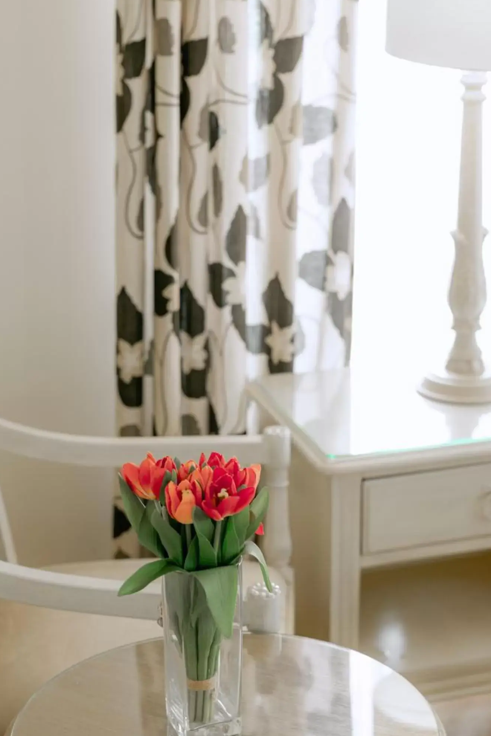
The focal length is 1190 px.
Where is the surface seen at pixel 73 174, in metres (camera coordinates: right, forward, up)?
(-0.34, 2.36, 0.38)

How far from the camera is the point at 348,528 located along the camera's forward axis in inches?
75.8

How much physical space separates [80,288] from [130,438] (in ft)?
1.69

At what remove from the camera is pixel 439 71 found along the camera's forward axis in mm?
2638

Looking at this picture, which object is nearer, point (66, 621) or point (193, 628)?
point (193, 628)

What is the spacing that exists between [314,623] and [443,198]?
3.71 feet

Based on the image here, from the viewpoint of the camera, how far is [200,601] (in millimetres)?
1276

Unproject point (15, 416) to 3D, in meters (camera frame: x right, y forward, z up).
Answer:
(-0.47, 2.43, -0.10)

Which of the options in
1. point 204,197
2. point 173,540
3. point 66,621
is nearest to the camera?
point 173,540

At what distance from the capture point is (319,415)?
2080mm

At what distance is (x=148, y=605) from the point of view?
4.96 feet

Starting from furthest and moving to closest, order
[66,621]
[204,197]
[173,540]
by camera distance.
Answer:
[204,197], [66,621], [173,540]

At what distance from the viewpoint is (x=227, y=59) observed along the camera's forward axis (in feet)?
7.27

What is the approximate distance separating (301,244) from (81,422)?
23.0 inches

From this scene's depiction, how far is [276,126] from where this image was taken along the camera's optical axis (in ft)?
7.47

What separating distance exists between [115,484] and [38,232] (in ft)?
1.77

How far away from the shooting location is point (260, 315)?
7.98ft

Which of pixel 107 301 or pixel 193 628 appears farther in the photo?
pixel 107 301

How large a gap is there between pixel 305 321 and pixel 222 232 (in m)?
0.28

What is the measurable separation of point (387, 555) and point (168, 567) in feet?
2.52

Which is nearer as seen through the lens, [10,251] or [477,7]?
[477,7]

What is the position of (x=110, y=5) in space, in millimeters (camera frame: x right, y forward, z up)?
(-257, 2299, 690)

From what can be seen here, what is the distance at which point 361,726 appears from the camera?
1390mm
